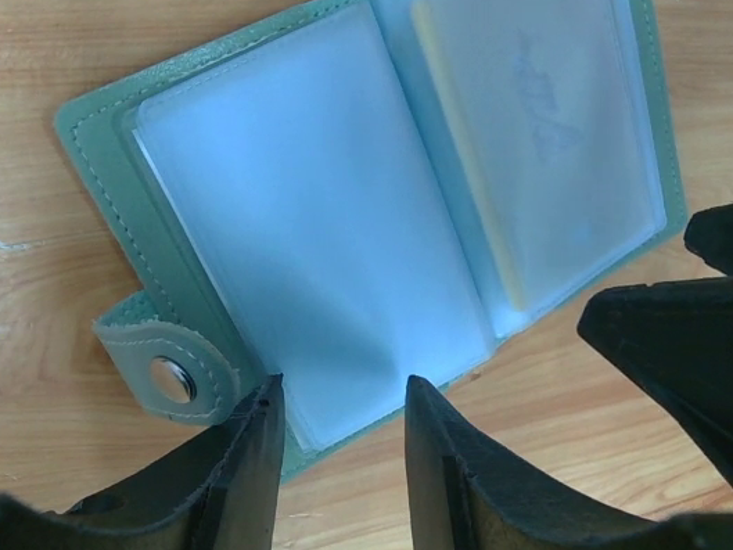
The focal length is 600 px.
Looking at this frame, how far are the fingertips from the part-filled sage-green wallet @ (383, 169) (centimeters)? 5.4
